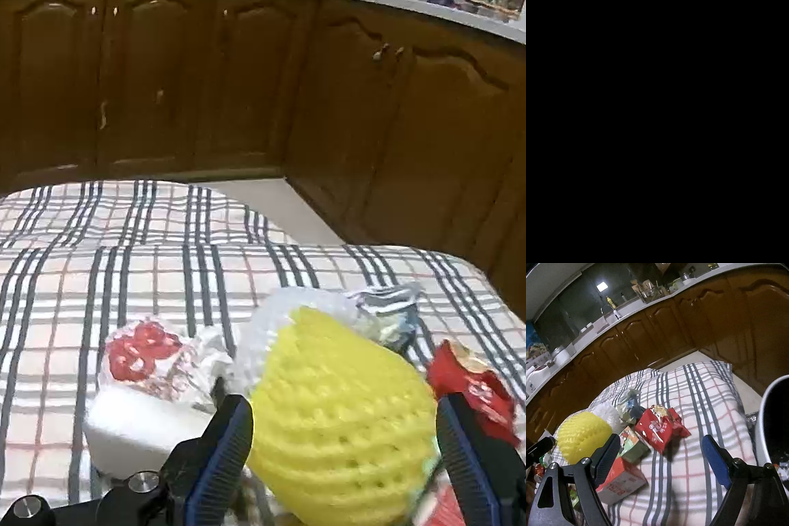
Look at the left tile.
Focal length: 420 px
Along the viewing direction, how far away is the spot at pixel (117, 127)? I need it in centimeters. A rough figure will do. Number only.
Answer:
128
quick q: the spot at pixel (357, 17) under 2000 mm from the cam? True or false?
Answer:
true
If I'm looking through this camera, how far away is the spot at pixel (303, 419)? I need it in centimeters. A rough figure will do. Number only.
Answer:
13
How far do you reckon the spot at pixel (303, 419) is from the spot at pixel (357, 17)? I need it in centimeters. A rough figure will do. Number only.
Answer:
126
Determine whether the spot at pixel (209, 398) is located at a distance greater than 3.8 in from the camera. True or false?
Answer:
true
